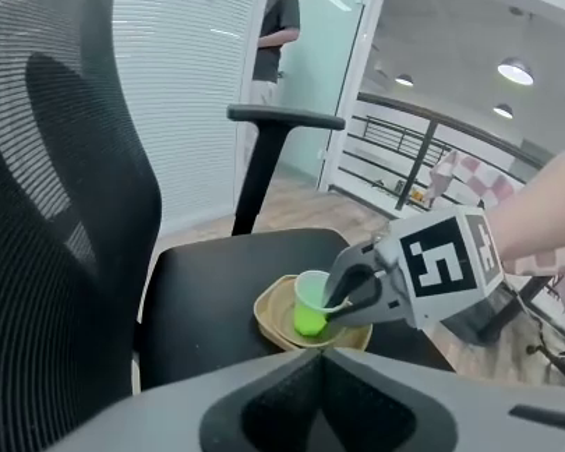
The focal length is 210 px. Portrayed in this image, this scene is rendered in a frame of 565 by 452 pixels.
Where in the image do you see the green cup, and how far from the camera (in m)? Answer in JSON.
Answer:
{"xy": [311, 306], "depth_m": 0.249}

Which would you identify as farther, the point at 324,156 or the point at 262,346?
the point at 324,156

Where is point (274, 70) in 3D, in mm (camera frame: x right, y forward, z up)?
(-82, 1190, 969)

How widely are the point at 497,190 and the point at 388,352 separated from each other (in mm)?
619

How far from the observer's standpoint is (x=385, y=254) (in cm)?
16.8

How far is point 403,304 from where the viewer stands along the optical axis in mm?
173

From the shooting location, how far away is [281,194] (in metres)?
1.92

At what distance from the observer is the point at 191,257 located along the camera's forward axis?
44.3cm

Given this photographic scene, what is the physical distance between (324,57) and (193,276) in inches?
81.67

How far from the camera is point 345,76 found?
154.4 centimetres

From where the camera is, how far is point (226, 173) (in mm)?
1318

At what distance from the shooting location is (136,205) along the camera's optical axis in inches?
11.35

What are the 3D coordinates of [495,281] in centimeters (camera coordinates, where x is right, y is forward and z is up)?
(15.6, 10.4, -3.8)

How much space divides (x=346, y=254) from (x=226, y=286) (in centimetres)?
25.5

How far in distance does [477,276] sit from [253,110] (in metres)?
0.41

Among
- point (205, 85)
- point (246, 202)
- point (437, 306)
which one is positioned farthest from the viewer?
point (205, 85)

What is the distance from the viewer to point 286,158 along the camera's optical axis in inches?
91.17

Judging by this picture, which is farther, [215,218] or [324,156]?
[324,156]

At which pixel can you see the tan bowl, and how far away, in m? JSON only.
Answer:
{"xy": [278, 317], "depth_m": 0.308}
